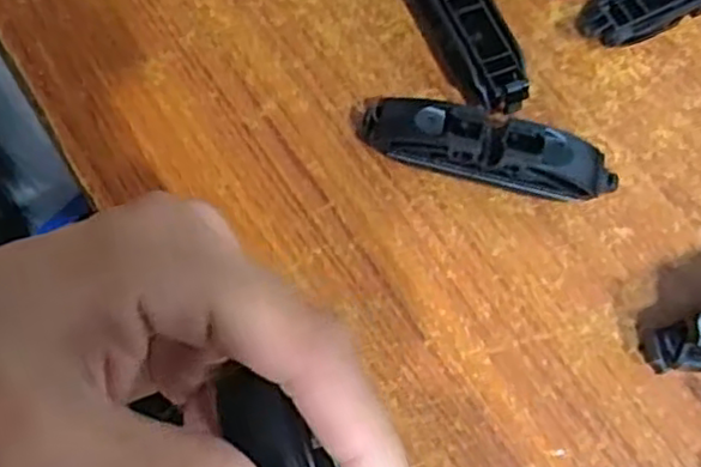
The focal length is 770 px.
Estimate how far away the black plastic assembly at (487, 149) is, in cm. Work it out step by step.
Opposite edges: (356, 114), (619, 180)
Physical size ≈ 8.7 cm
Size in pixels = sqrt((619 - 356)^2 + (180 - 114)^2) = 271 px
Depth = focal length * physical size / size in pixels = 770 * 8.7 / 271 = 24.7 cm
